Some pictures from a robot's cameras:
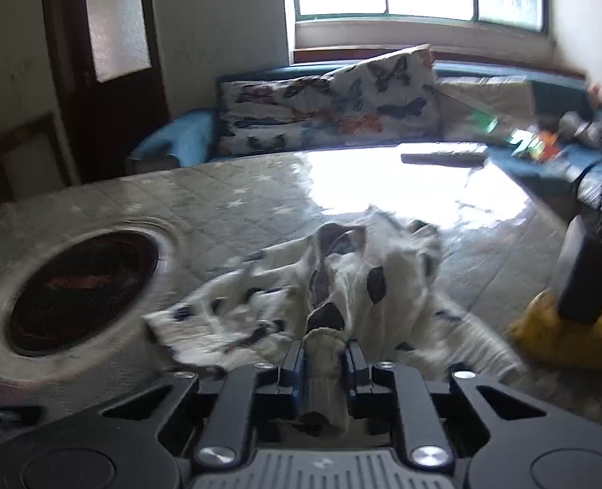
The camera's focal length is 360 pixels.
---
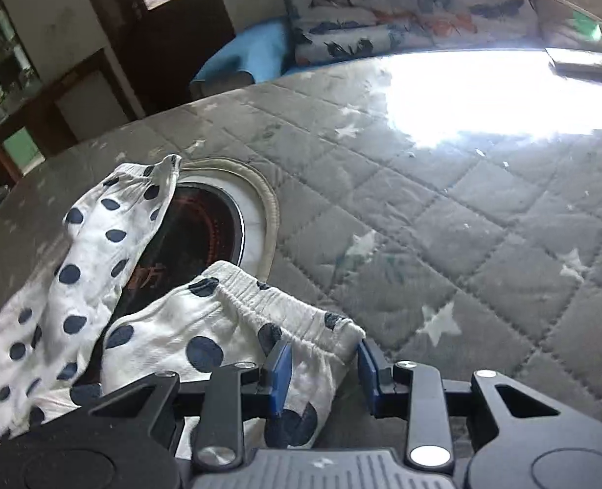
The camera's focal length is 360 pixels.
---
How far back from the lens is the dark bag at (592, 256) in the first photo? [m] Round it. Roughly 0.2 m from the viewpoint.
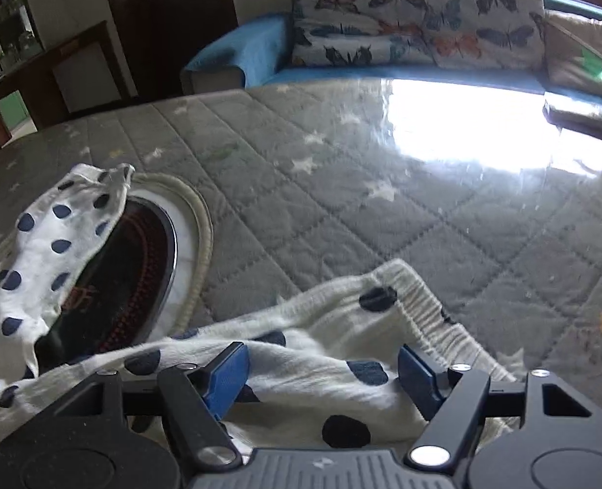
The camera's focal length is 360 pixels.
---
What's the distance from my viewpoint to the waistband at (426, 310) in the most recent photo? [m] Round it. That's 0.2 m.
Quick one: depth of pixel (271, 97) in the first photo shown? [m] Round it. 1.8 m.
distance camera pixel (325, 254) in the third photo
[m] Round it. 0.2 m from the camera.
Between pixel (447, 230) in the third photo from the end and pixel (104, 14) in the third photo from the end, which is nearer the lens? Pixel (447, 230) in the third photo from the end.
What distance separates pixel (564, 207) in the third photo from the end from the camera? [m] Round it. 1.3 m, roughly.
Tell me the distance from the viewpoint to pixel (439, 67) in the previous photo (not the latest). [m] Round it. I'd say 0.4 m.
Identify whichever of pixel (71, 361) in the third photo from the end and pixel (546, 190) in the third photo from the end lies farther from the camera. Looks like pixel (546, 190) in the third photo from the end.
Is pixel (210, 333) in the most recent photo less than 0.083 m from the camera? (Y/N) N
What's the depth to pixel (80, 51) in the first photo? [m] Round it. Depth: 2.1 m.
